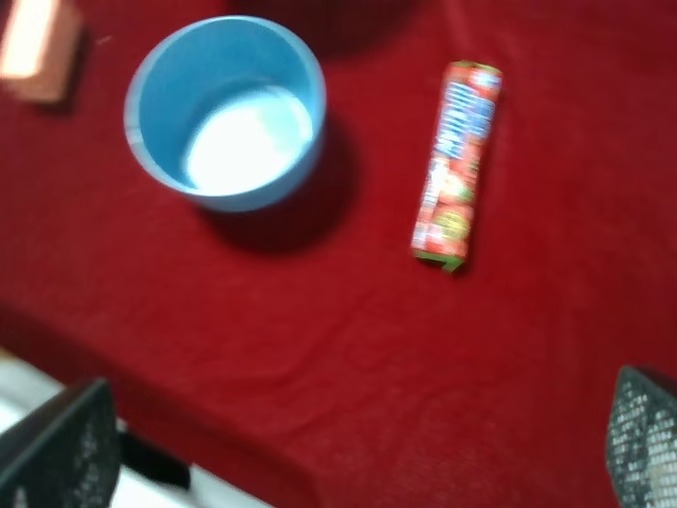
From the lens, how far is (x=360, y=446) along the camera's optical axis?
0.386m

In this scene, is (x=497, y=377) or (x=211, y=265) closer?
(x=497, y=377)

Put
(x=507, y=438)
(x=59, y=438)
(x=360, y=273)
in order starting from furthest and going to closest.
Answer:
(x=360, y=273), (x=507, y=438), (x=59, y=438)

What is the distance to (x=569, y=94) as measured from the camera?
0.426m

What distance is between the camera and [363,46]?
1.462 ft

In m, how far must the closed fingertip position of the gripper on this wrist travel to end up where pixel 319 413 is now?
0.280

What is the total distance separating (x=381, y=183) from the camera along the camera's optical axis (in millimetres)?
422

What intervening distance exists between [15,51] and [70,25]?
4.5 cm

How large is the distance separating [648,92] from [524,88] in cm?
7.9

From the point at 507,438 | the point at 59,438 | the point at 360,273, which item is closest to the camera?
the point at 59,438

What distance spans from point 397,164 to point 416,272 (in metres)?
0.074

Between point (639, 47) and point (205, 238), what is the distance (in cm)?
31.2

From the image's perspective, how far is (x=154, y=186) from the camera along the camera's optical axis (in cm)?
43.5

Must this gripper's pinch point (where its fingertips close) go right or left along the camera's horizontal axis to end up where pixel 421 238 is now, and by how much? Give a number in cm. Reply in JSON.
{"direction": "right", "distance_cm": 4.7}

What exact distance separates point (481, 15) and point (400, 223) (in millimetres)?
157

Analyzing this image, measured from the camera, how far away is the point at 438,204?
1.303 feet

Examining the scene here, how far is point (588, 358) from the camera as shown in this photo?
1.270 ft

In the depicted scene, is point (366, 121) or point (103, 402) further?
point (366, 121)

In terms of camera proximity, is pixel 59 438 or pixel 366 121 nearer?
pixel 59 438

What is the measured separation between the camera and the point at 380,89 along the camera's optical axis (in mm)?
437

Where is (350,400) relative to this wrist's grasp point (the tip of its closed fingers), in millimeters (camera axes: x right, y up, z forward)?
(3, -59, 272)

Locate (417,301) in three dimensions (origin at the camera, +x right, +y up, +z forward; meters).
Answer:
(0.048, -0.029, 0.403)

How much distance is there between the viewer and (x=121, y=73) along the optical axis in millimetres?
455

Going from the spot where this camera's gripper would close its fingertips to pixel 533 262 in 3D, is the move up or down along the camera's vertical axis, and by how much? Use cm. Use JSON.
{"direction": "up", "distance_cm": 2.4}

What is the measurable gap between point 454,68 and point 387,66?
48 millimetres

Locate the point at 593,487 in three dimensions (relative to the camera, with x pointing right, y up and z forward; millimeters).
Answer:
(144, -133, 371)

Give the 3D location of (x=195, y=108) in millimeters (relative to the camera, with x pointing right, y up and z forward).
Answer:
(-98, 98, 436)
